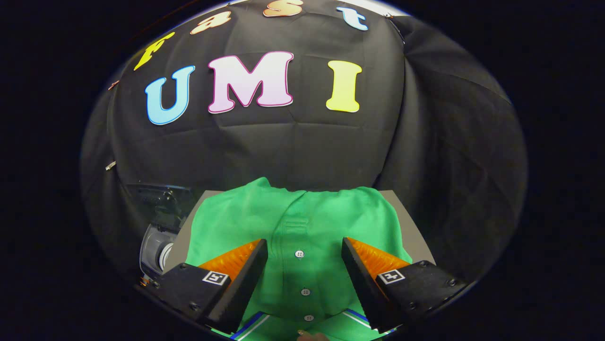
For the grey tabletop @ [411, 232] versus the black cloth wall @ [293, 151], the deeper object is the black cloth wall.
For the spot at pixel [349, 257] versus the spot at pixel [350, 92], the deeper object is the spot at pixel [350, 92].
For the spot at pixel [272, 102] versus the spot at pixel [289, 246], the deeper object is the spot at pixel [272, 102].
